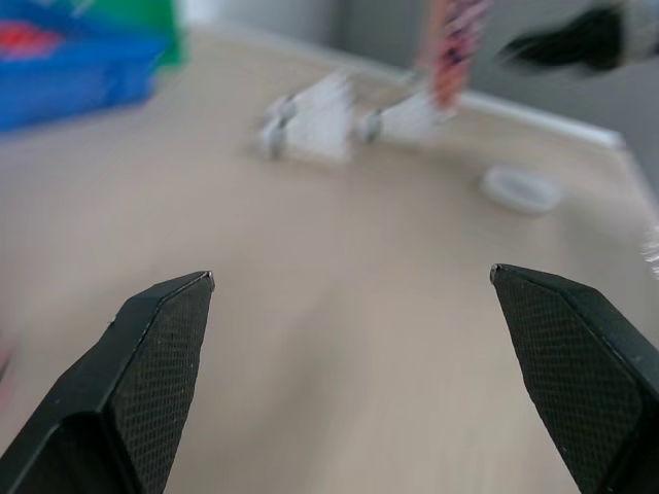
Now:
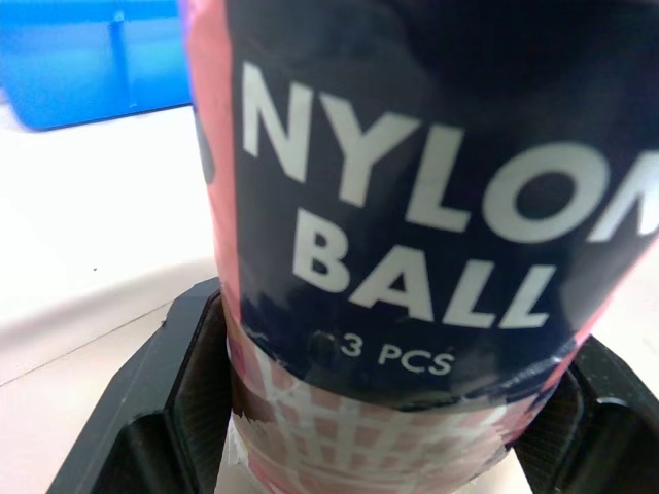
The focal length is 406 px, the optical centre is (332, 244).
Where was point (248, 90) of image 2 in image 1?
out of view
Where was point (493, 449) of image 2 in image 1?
out of view
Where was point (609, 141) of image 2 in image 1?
out of view
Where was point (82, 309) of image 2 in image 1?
out of view
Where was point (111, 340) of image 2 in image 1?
out of view
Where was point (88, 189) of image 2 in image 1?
out of view
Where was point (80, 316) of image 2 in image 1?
out of view
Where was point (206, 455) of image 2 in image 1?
on the gripper
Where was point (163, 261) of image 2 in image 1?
out of view
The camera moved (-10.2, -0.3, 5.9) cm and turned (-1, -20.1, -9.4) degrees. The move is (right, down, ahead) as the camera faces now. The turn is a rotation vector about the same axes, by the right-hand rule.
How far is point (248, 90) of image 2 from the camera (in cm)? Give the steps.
Same point in image 1: out of view, so can't triangulate
Estimated depth ≈ 4.6 cm
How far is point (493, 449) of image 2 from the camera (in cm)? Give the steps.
Same point in image 1: out of view, so can't triangulate
Estimated depth ≈ 6.5 cm
